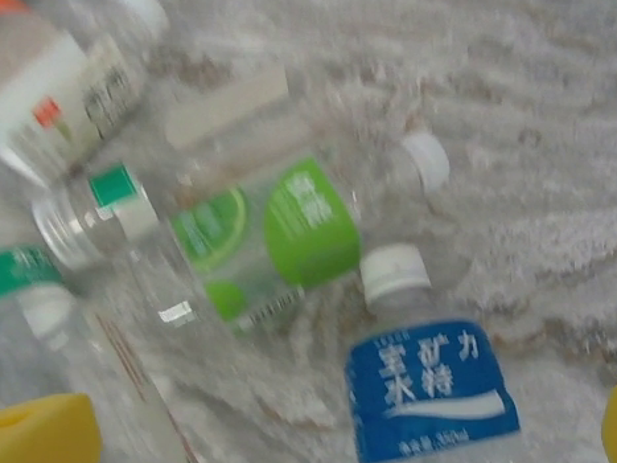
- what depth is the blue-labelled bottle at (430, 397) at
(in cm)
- 19.0 cm
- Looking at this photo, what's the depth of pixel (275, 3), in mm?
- 377 mm
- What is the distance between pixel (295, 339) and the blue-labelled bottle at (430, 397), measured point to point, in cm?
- 9.2 cm
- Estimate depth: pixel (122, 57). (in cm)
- 30.1 cm
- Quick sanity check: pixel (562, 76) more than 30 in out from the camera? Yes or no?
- no
